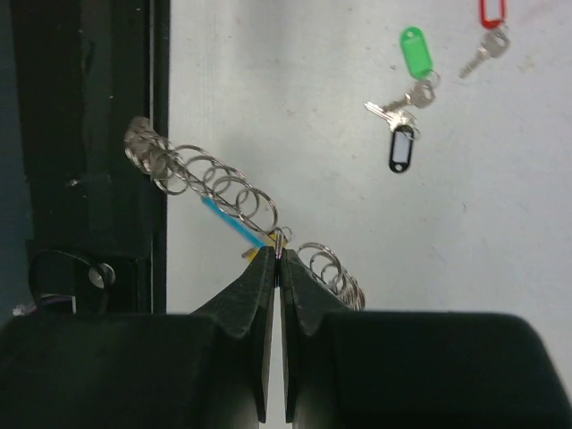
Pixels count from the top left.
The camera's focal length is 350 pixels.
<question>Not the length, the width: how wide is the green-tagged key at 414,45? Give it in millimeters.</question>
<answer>approx. 22 mm</answer>
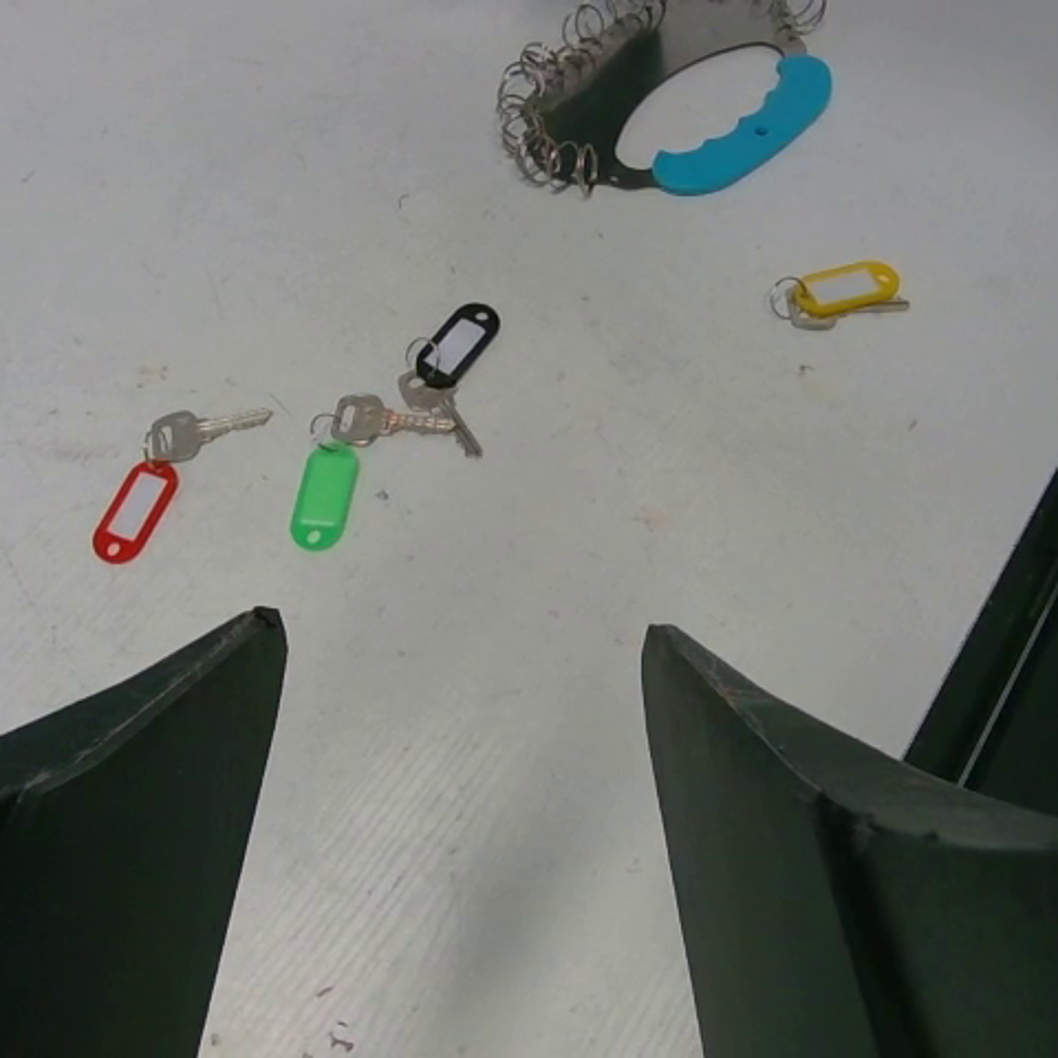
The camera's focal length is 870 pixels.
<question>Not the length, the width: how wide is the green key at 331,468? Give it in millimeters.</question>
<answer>approx. 22 mm</answer>
